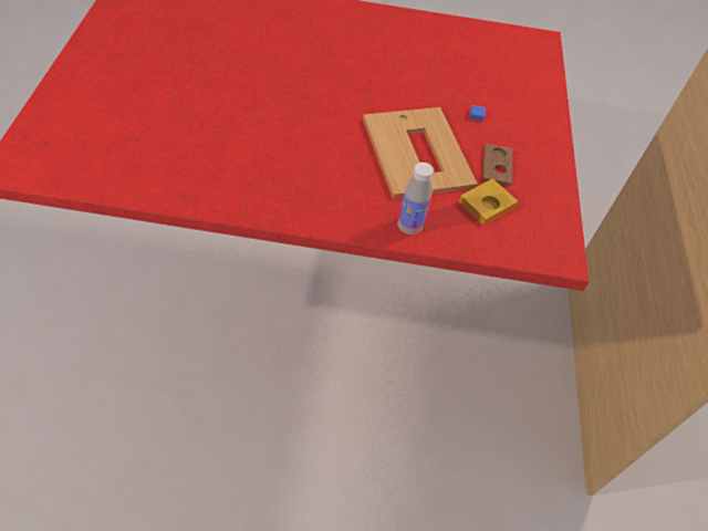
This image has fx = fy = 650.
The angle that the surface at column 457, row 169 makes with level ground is 0 degrees.
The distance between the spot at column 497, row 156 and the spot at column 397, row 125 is 0.20 m.
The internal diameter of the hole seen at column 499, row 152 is 0.03 m.
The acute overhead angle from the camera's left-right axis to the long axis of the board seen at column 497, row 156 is 81 degrees.
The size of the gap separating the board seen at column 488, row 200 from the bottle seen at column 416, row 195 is 0.09 m.
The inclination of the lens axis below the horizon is 53 degrees.
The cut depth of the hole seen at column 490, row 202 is 0.01 m.
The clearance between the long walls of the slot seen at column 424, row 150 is 0.04 m.
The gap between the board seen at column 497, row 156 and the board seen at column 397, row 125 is 0.02 m.
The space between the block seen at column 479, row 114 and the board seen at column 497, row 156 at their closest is 0.07 m.
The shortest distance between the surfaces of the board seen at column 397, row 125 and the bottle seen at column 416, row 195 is 0.04 m.
